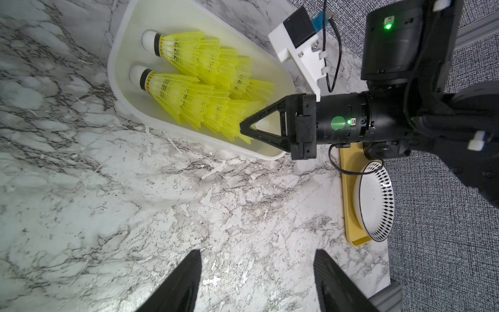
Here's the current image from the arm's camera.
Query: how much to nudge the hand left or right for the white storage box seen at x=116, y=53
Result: Left by 5.5 in
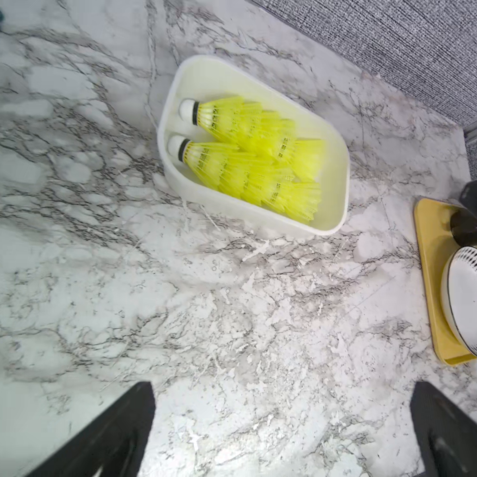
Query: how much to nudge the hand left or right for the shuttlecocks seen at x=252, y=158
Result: Left by 1.2 in
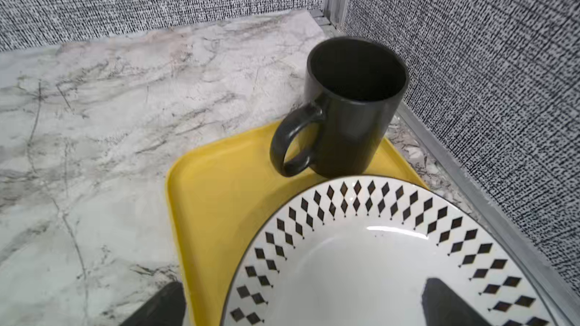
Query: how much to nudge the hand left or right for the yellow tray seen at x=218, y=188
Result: Left by 3.2 in
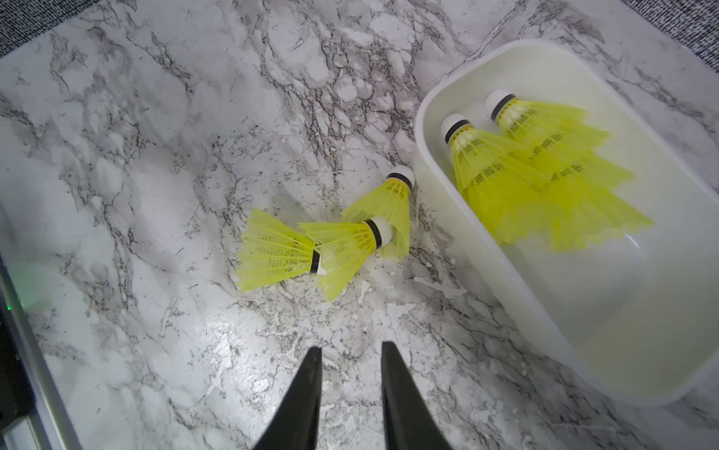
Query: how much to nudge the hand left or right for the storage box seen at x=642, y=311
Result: Right by 10.3 in
